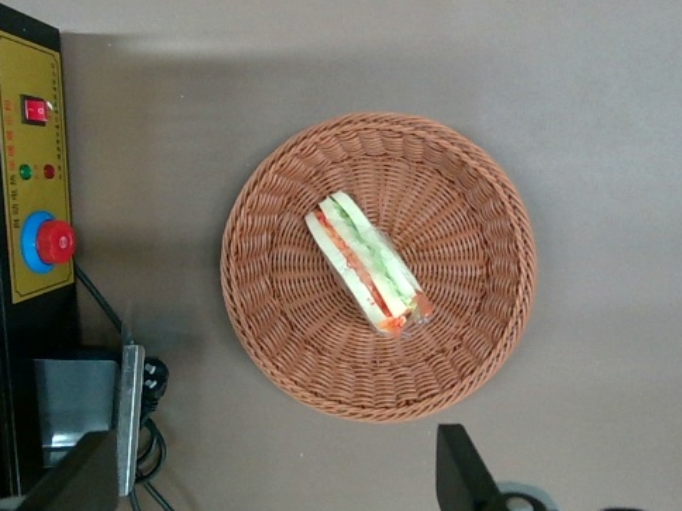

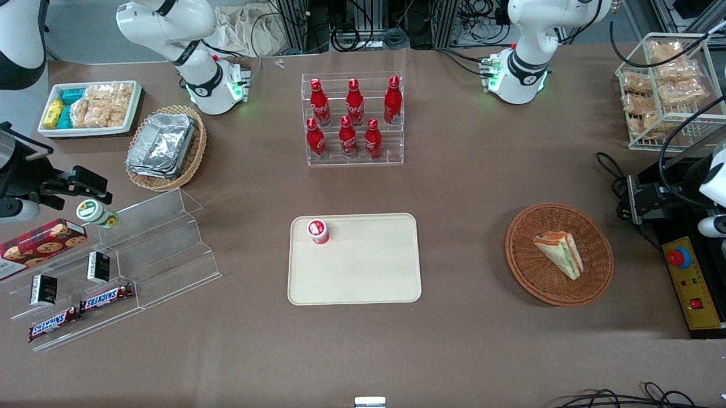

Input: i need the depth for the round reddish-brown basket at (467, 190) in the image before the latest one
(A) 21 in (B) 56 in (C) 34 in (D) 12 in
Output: A
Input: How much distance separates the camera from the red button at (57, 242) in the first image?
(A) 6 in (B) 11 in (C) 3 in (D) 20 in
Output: D
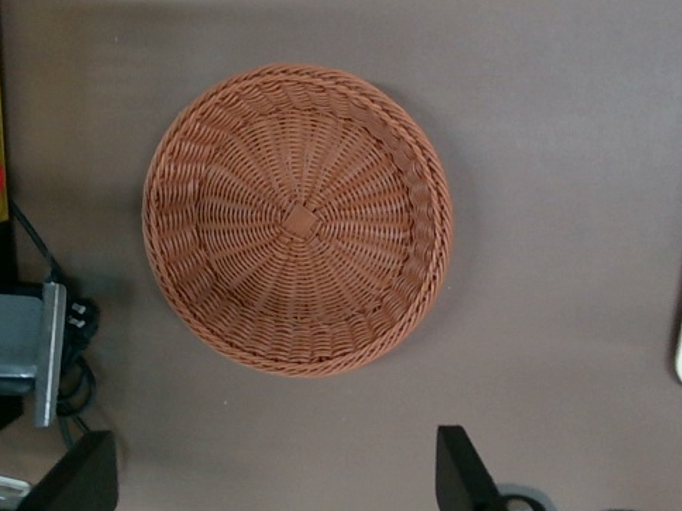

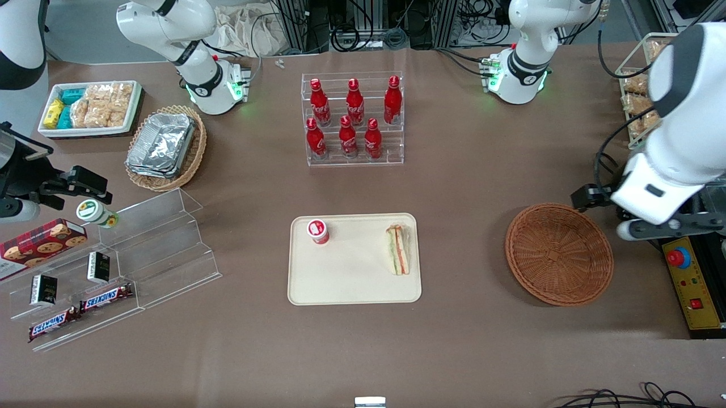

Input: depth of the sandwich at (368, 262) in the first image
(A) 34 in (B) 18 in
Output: B
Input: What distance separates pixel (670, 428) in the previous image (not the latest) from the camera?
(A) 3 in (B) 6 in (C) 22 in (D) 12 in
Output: C
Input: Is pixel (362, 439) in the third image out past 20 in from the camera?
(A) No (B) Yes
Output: B
